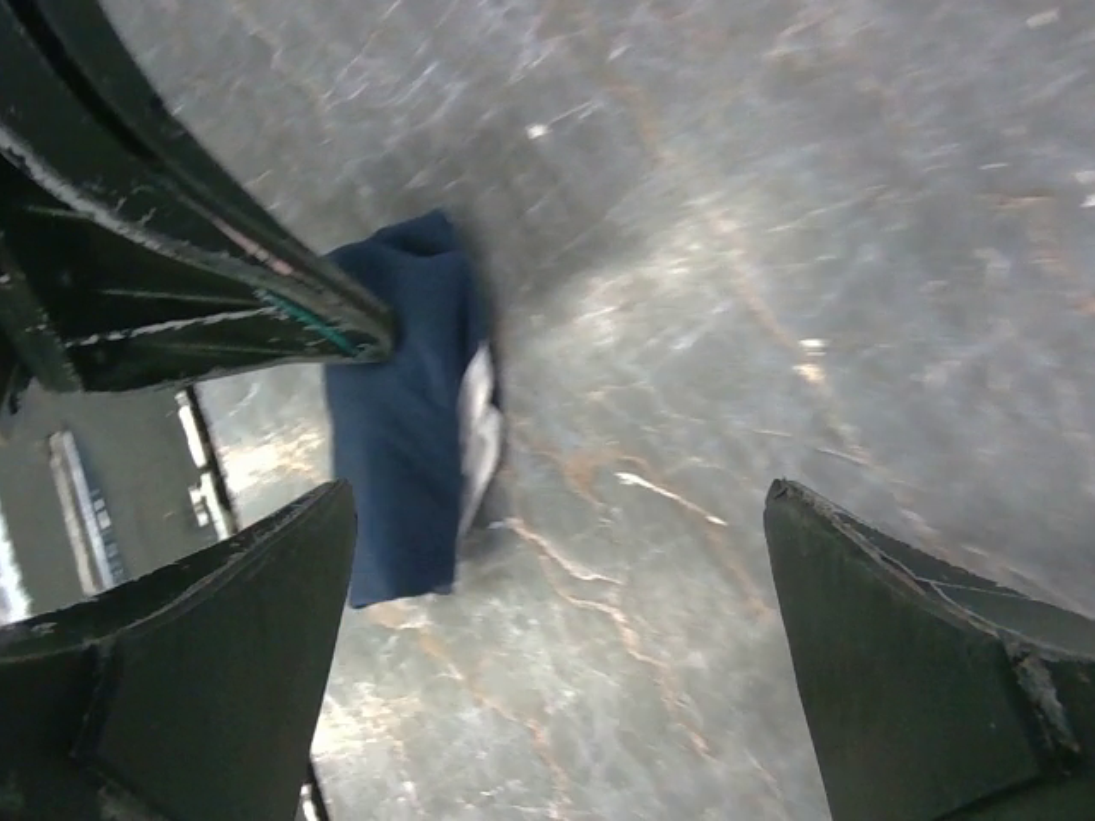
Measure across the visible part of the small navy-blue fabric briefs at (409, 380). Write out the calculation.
Physical size ≈ 11.3 cm
Edges: (392, 226), (434, 593)
Size in the image = sqrt((434 - 392)^2 + (593 - 226)^2) = 369 px
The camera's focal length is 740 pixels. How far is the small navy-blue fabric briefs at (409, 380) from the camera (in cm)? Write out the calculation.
Distance = focal length * physical size / size in the image = 740 * 11.3 / 369 = 22.7 cm
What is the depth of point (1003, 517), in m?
0.187
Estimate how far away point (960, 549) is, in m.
0.191
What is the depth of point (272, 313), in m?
0.191
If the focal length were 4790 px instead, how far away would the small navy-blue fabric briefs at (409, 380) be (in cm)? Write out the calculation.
Distance = focal length * physical size / size in the image = 4790 * 11.3 / 369 = 146.7 cm
